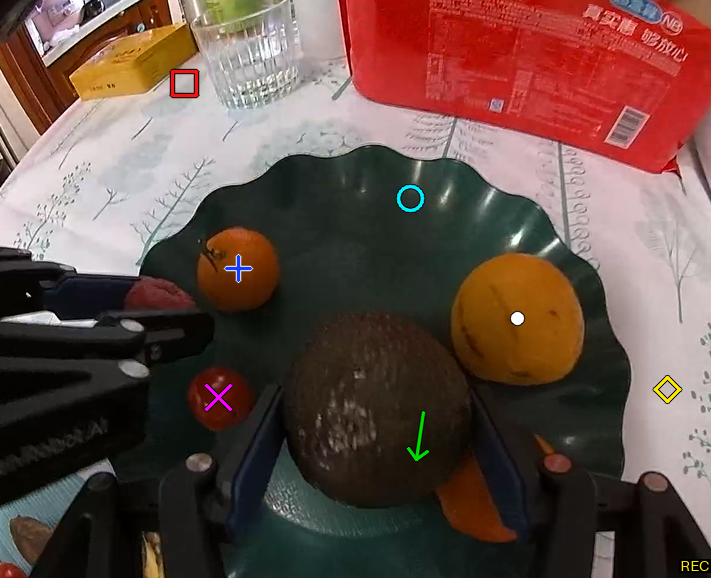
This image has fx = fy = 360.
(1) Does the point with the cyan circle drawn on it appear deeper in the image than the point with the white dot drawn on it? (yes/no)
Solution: yes
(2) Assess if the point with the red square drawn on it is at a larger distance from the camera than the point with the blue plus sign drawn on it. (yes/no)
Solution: yes
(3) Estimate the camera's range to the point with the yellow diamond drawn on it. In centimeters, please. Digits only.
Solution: 13.8
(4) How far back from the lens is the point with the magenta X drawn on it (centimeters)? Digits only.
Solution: 13.2
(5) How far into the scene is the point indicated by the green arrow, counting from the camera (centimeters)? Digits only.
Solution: 8.7
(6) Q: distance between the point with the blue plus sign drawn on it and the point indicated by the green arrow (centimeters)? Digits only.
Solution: 10.7
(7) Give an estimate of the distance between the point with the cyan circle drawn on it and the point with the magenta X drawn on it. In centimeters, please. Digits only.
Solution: 13.6
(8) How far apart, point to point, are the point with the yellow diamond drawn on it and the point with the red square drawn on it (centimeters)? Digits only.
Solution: 49.2
